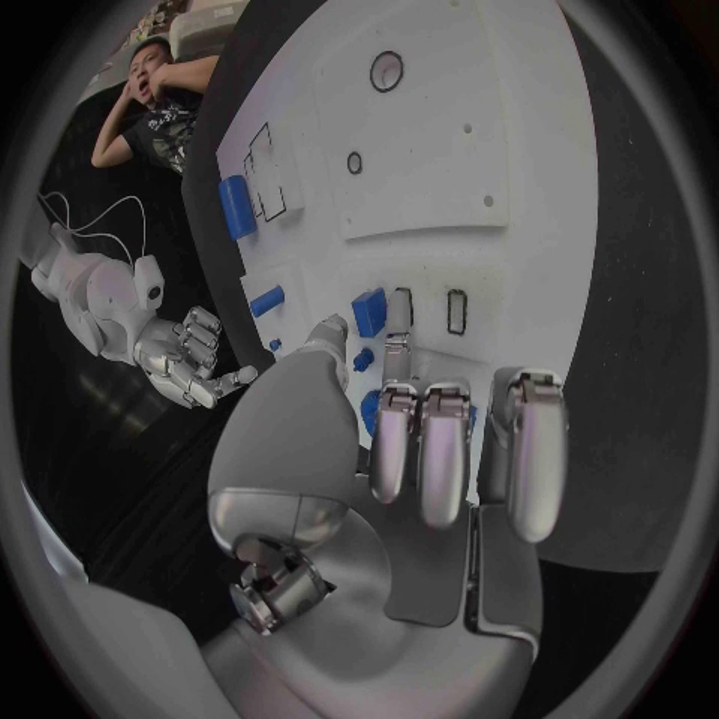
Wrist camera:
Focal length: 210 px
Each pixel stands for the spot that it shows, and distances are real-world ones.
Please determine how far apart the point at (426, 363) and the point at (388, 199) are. 101 millimeters
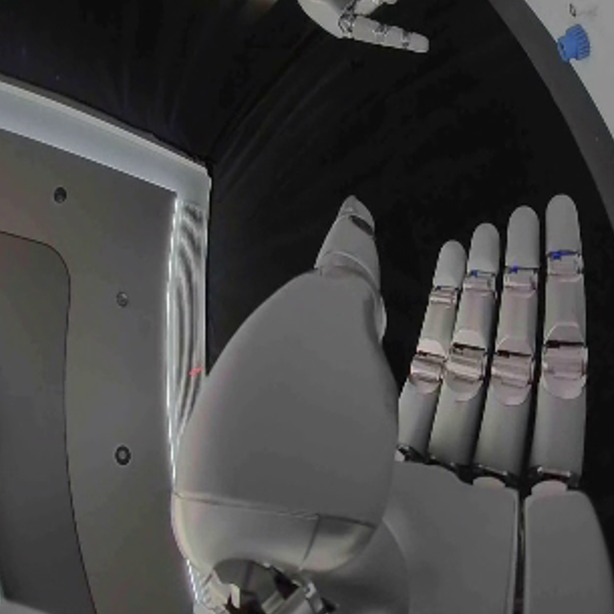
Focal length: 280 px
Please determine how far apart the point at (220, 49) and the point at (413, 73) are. 1070 millimeters
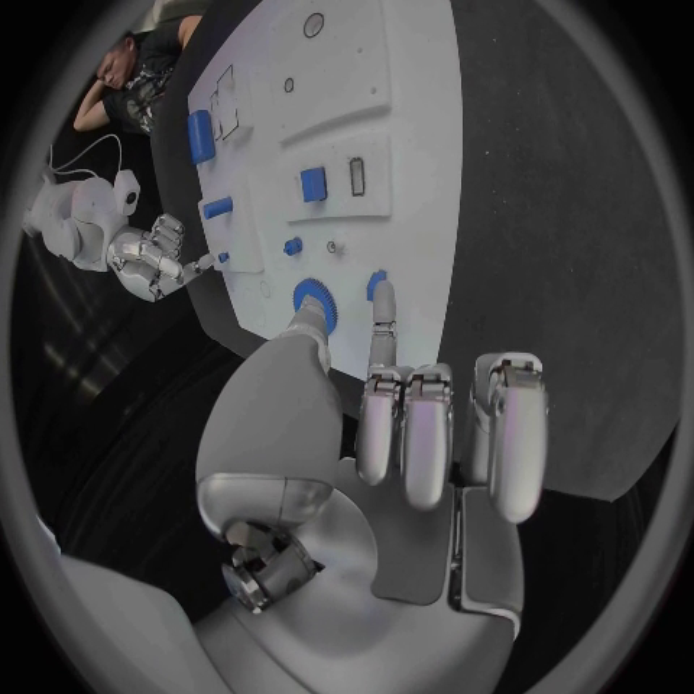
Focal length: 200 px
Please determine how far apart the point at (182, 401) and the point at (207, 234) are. 866 millimeters
